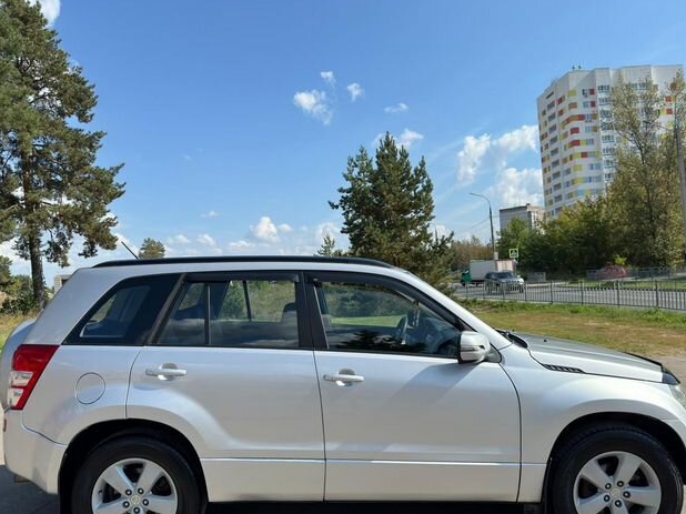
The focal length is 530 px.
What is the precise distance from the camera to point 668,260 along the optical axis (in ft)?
161

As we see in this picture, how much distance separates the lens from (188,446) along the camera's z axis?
3.20m

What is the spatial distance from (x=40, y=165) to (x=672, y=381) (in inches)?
1222

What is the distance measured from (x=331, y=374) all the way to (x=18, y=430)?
76.5 inches

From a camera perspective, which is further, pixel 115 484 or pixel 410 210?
pixel 410 210

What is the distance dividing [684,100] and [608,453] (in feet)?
180

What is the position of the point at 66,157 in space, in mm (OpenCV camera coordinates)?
(-14586, -5244, 27996)

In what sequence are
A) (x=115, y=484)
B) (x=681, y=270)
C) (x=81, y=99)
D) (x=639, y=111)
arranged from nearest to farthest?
(x=115, y=484) < (x=81, y=99) < (x=681, y=270) < (x=639, y=111)

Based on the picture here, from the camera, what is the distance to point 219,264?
352 centimetres

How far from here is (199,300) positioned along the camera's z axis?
11.1 ft

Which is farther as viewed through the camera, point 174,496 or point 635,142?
point 635,142

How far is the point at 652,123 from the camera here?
51011 millimetres

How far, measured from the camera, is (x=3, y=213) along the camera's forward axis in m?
25.3

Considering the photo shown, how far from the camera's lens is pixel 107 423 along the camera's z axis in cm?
319

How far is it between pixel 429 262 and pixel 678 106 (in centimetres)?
3860

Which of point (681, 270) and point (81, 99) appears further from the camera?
point (681, 270)

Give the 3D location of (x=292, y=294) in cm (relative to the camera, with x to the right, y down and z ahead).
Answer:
(-33, 25, 342)

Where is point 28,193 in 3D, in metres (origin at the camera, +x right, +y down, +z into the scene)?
(-16.20, -3.24, 27.30)

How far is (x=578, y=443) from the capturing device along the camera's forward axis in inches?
122

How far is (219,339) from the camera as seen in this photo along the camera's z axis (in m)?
3.30

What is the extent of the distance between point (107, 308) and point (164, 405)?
77cm

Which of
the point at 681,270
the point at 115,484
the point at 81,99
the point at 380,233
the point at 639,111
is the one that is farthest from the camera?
the point at 639,111

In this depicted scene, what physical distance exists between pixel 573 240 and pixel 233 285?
63.1 m
